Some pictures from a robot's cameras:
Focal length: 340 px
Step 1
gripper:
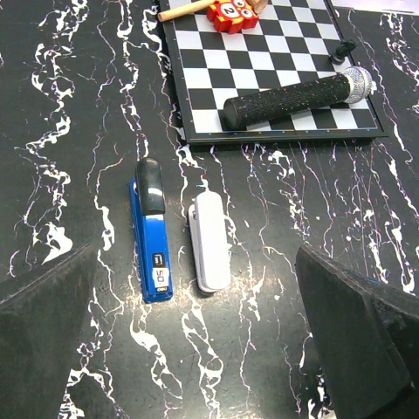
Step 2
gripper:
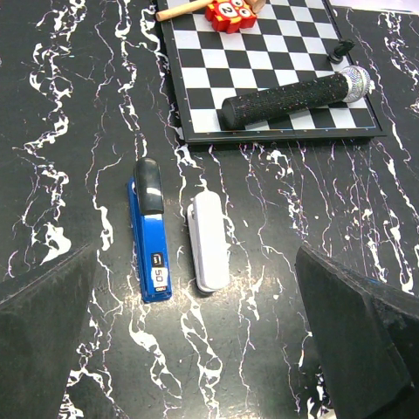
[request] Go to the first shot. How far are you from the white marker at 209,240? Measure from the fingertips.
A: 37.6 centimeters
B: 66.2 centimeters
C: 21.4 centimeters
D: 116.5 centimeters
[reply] C
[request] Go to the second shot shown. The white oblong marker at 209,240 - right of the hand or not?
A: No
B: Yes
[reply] B
